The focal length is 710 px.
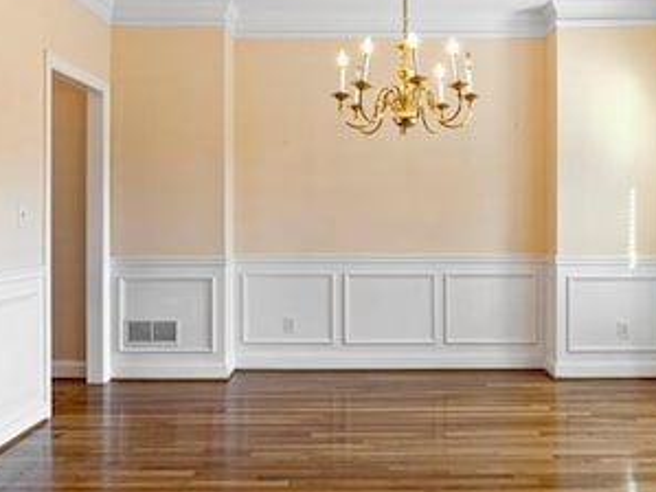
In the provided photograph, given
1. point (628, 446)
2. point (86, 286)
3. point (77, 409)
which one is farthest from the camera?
point (86, 286)

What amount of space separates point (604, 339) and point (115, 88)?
13.9 ft

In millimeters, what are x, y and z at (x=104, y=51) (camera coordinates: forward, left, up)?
(5402, 1665, 1460)

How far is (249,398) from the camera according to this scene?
194 inches

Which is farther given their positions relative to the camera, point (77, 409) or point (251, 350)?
point (251, 350)

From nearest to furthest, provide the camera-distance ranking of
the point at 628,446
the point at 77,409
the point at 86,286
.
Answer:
the point at 628,446, the point at 77,409, the point at 86,286

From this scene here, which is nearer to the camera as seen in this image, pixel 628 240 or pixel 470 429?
pixel 470 429

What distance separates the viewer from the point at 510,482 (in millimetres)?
3298

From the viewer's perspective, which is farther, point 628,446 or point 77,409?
point 77,409

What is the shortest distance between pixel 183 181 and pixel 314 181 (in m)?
1.02

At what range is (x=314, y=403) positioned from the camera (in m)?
4.79

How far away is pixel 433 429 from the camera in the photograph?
4149 millimetres

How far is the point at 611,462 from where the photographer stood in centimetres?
352

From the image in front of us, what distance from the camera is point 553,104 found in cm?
543

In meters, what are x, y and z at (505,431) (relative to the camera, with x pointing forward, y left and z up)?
(4.07, -1.03, -1.06)

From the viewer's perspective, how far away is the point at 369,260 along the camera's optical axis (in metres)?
5.73

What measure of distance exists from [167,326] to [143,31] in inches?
89.1

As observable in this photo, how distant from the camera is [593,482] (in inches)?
128

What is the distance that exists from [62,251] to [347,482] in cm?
343

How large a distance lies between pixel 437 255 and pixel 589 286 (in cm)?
119

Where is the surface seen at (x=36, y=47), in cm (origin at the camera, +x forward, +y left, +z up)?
(434, 174, 119)

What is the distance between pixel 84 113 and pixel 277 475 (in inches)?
140

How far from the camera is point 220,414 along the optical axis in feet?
14.9
